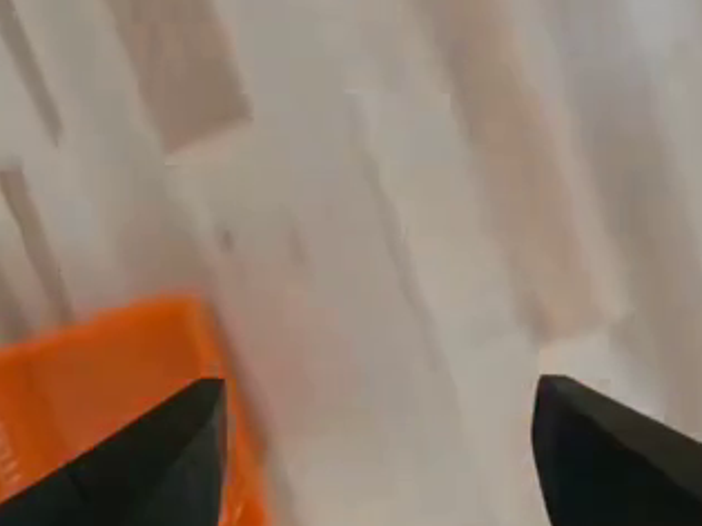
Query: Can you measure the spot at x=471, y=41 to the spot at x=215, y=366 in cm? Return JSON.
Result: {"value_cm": 19.3}
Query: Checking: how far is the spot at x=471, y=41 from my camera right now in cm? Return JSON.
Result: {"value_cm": 32.3}
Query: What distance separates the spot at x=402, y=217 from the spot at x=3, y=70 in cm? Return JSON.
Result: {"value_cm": 21.0}
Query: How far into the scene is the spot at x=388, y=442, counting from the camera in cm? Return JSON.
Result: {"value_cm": 35.9}
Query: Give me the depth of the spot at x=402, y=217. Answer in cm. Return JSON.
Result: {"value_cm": 34.0}
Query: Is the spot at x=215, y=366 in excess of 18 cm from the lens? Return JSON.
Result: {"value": true}
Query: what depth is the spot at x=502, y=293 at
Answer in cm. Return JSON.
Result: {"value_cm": 34.0}
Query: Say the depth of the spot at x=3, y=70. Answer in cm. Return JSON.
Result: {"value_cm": 34.9}
